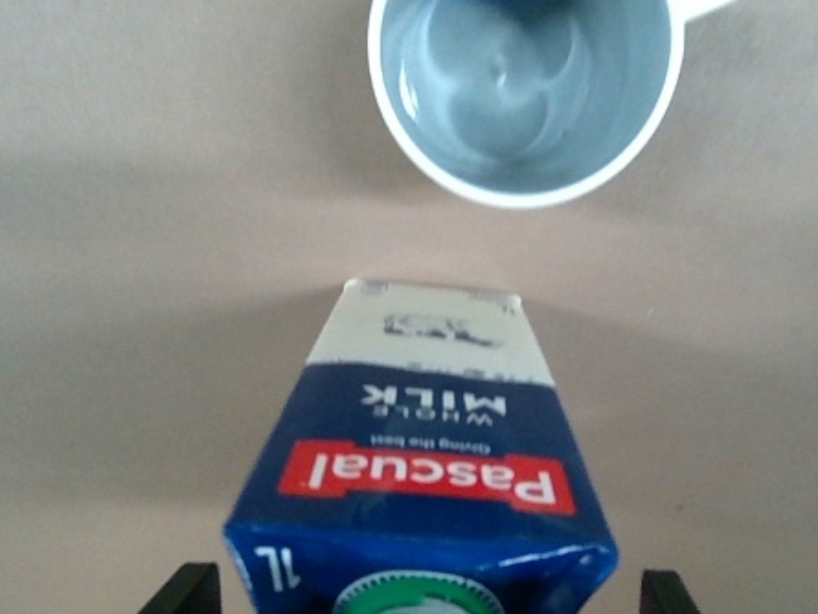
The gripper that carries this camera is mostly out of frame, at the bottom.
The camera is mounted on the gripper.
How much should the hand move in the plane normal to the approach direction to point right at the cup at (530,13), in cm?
Right 3.0 cm and up 17.5 cm
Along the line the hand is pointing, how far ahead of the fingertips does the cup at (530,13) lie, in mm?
118 mm
